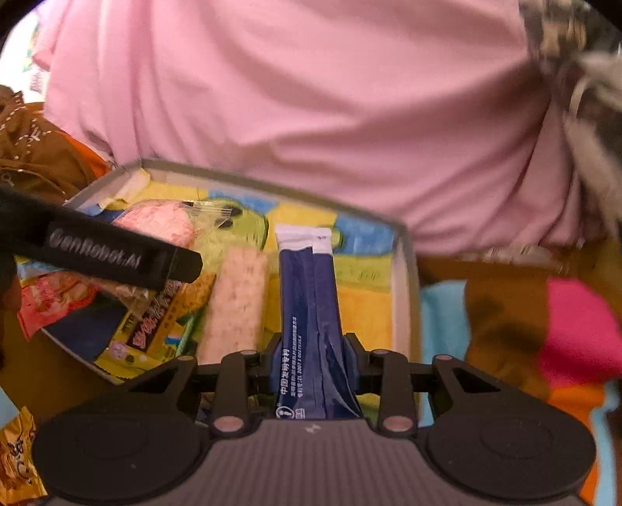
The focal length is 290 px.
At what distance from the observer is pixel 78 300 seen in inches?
5.88

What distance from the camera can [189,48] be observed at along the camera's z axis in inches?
10.10

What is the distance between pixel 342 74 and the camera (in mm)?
262

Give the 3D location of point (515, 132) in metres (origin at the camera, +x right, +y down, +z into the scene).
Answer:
(0.265, -0.182, 0.279)

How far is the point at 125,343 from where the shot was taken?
15.0 cm

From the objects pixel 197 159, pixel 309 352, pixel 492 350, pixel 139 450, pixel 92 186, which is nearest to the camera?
pixel 139 450

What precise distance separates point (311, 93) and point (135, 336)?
28.2cm

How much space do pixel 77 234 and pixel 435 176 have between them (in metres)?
0.322

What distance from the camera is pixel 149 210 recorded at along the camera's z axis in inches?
6.67

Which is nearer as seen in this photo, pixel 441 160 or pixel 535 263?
pixel 535 263

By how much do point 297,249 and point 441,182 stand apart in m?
0.214

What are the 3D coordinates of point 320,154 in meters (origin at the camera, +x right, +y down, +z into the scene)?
(0.007, -0.125, 0.293)

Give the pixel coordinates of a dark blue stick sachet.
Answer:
(309, 308)

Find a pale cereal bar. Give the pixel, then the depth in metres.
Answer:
(237,300), 0.178 metres

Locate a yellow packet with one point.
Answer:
(16, 463)

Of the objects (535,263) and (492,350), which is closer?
(492,350)

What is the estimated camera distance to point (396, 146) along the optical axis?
28.6 cm

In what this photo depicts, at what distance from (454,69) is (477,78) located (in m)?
0.029

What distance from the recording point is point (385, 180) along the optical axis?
0.301 meters

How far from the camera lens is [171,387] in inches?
2.67
